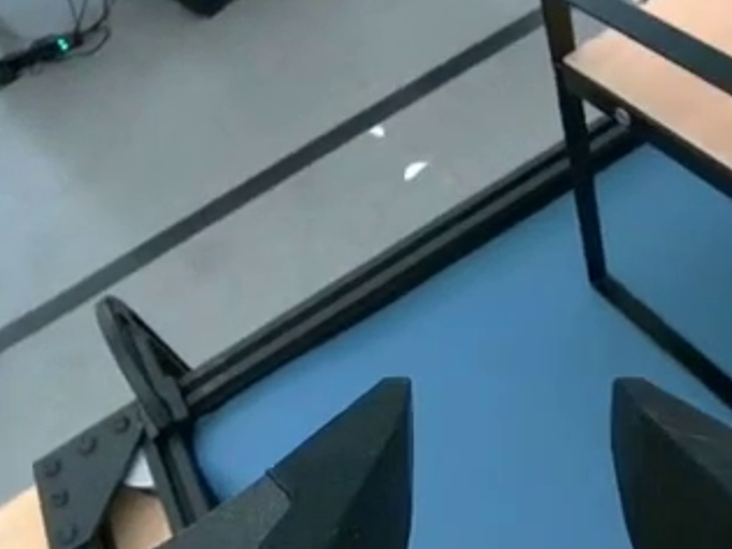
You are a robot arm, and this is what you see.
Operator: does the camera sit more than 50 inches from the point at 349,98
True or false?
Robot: true
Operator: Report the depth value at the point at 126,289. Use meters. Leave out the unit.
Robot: 1.832
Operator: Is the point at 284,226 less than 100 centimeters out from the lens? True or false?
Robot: false
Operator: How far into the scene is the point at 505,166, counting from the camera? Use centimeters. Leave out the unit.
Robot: 165.4
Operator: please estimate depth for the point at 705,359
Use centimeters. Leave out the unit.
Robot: 33.8
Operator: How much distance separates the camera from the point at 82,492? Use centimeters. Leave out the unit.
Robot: 38.5
